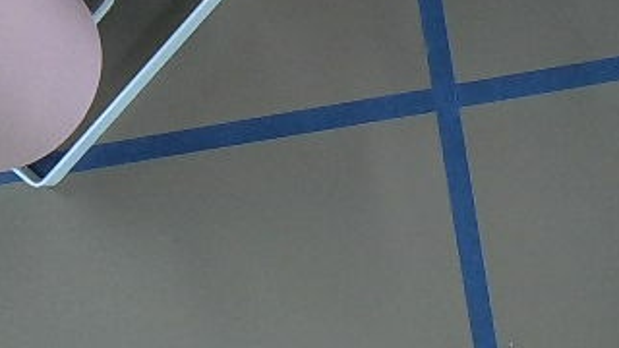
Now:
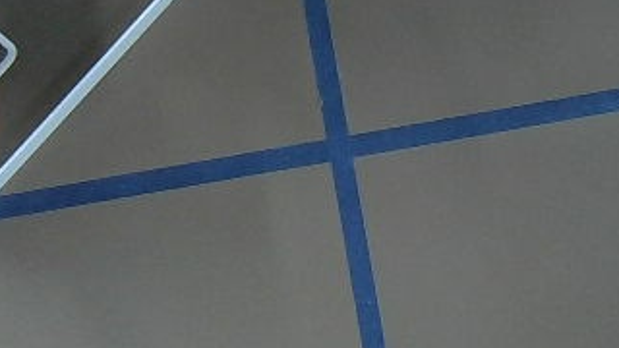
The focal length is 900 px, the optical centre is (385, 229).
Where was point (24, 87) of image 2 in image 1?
[121, 33]
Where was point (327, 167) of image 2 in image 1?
[432, 117]
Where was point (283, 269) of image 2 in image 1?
[385, 223]
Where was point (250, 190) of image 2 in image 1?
[352, 140]
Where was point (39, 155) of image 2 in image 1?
[138, 103]
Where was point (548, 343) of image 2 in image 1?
out of view
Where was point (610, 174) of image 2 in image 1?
out of view
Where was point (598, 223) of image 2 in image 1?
out of view
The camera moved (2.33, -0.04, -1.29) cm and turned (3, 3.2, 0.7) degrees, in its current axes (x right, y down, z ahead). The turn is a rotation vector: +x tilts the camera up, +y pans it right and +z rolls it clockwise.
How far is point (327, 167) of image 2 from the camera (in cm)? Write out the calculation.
Same point in image 1: (432, 117)
Lens distortion: small
With the camera's turn undone = (432, 117) rotated by (-3, -3.2, -0.7) degrees = (380, 164)
Parallax in x = 380 - 327 = 53 px
Pixels from centre = 380 - 385 = -5 px
Depth = (focal length * move right - pixels from centre * move ahead) / parallax = (900 * 2.33 - (-5) * (-1.29)) / 53 = (2097 - 6.45) / 53 = 2090.55 / 53 = 39.4 cm
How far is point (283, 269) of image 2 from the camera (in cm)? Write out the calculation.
Same point in image 1: (385, 223)
Lens distortion: small
With the camera's turn undone = (385, 223) rotated by (-3, -3.2, -0.7) degrees = (335, 270)
Parallax in x = 335 - 283 = 52 px
Pixels from centre = 335 - 385 = -50 px
Depth = (focal length * move right - pixels from centre * move ahead) / parallax = (900 * 2.33 - (-50) * (-1.29)) / 52 = (2097 - 64.5) / 52 = 2032.5 / 52 = 39.1 cm
